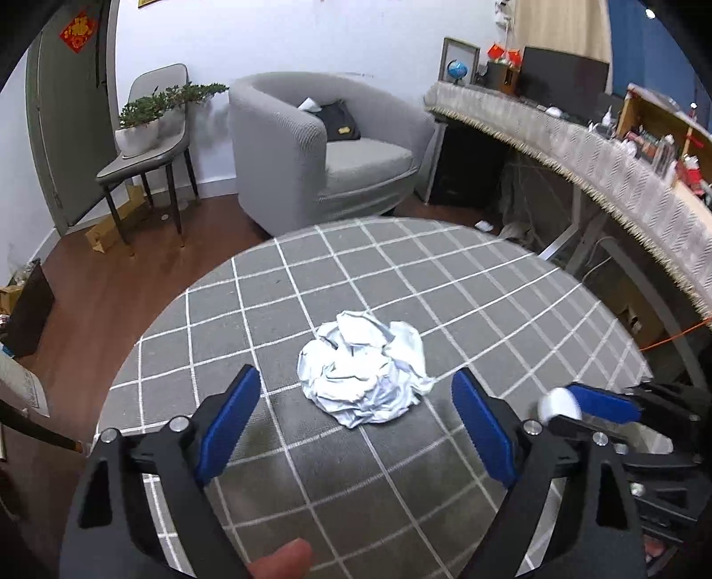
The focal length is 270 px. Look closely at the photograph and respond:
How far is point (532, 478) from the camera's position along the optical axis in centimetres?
4.6

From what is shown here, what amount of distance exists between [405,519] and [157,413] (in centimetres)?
14.4

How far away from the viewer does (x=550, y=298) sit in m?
0.214

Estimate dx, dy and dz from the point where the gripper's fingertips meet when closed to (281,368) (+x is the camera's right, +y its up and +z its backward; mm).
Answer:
(-42, -7, -19)

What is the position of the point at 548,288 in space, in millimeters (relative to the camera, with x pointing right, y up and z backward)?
(195, 6, -223)

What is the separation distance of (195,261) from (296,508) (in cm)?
107.5

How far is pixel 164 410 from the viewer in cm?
11.8

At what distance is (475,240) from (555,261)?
1.102 m

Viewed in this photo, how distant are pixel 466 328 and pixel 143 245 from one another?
1.386m

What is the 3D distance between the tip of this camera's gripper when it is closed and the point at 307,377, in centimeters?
2.3

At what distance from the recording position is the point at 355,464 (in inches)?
4.56

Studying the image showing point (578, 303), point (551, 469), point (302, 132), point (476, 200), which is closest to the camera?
point (551, 469)

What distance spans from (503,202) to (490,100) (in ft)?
2.313

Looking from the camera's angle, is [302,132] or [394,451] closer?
[394,451]

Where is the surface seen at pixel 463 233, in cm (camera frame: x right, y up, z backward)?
(11.5, 6.5, -26.8)

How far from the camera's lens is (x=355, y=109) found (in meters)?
1.027

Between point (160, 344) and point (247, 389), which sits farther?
point (160, 344)

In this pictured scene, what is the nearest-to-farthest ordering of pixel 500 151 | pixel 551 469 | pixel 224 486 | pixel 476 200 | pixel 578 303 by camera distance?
pixel 551 469, pixel 224 486, pixel 578 303, pixel 500 151, pixel 476 200

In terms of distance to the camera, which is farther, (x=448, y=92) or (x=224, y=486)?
(x=448, y=92)

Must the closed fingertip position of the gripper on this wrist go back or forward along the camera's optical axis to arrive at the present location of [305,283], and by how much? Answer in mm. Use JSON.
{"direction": "forward", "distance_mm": 67}

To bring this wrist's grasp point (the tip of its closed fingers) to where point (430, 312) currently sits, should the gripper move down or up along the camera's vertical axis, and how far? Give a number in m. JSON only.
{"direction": "up", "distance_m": 0.022}

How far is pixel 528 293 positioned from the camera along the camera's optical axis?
21.5 centimetres

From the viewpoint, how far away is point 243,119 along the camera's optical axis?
0.688 meters

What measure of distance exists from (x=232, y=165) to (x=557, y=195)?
166.5 centimetres

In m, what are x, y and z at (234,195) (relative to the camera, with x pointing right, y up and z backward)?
(-0.662, 0.551, -1.340)

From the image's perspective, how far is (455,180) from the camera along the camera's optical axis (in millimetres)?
1334

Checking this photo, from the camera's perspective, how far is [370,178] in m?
0.848
